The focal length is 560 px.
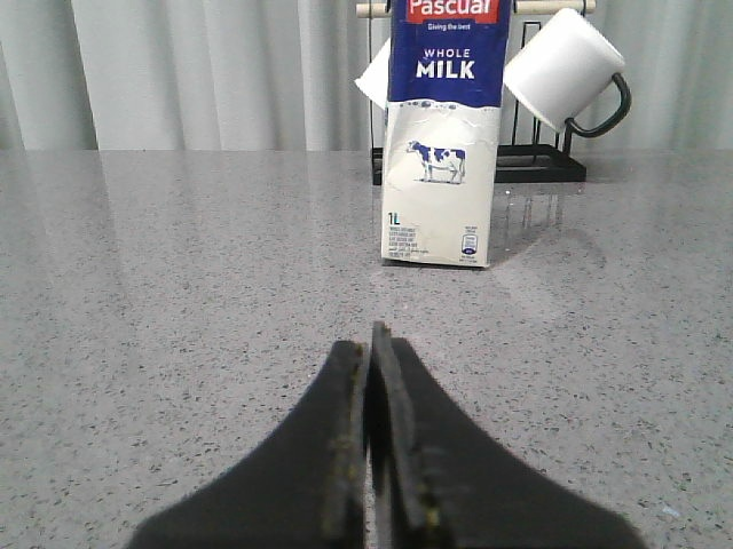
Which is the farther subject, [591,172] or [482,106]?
[591,172]

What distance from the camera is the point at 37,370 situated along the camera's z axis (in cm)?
28.5

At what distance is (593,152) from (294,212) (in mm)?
429

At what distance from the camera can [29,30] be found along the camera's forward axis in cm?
72.6

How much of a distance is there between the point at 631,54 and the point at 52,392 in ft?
2.470

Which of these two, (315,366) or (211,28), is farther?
(211,28)

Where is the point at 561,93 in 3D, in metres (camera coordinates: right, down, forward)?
(0.186, -0.149, 0.540)

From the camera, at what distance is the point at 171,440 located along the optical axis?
0.235m

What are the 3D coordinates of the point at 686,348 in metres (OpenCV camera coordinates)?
(0.165, 0.051, 0.294)

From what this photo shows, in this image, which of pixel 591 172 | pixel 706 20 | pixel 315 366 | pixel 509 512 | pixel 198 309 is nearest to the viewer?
pixel 509 512

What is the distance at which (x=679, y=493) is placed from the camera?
0.205 metres

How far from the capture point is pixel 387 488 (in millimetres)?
86

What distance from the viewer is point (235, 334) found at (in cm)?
31.4

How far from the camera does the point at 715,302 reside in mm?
340

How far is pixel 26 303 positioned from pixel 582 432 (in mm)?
327

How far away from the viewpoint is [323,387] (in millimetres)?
96

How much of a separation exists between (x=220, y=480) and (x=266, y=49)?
73.9 centimetres

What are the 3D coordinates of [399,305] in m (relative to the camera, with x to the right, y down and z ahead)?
(0.019, 0.035, 0.343)

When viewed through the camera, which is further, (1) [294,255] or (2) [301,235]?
(2) [301,235]

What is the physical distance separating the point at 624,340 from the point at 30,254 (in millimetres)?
416

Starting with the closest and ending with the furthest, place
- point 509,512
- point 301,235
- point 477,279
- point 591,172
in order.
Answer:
point 509,512 → point 477,279 → point 301,235 → point 591,172

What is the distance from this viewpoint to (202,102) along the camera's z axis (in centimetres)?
76.8

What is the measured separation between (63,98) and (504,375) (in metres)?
0.739
